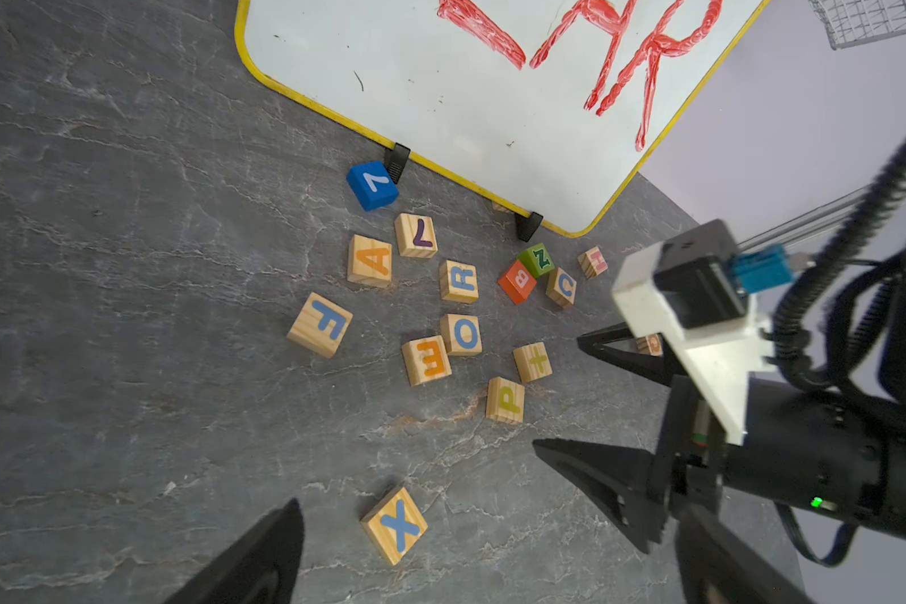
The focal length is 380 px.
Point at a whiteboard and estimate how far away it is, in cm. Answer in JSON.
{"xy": [353, 46], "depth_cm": 27.7}
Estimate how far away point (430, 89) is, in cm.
30.7
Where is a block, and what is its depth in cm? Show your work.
Location: (395, 523)
Edges: (379, 503), (412, 545)
Span in the image = sqrt((412 - 379)**2 + (545 - 503)**2) = 53 px
Actual span ~ 3.3 cm
Depth = focal length * actual span / span in the image = 380 * 3.3 / 53 = 23.7 cm
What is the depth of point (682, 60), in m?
0.338
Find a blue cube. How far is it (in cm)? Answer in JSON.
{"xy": [368, 178], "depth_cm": 31.0}
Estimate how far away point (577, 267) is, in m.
0.468
